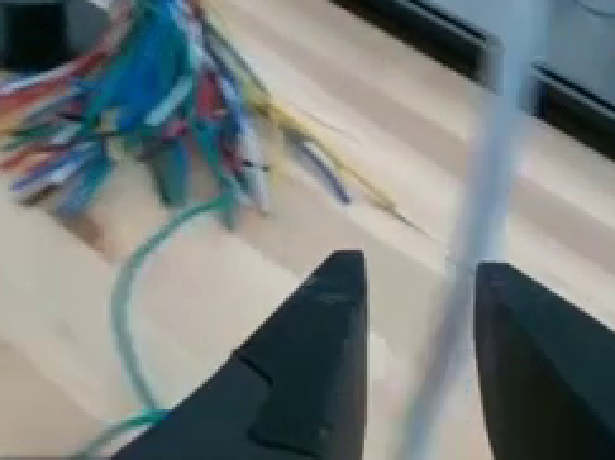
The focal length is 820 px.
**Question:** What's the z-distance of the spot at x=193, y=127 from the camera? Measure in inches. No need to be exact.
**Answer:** about 13 inches

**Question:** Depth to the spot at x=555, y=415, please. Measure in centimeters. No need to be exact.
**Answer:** about 8 centimeters

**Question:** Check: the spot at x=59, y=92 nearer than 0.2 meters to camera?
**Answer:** nope

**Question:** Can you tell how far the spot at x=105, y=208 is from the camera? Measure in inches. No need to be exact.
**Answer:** about 12 inches

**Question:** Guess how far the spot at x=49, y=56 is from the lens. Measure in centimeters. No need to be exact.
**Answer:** about 36 centimeters

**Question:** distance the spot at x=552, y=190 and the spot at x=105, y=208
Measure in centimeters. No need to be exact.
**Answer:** about 20 centimeters

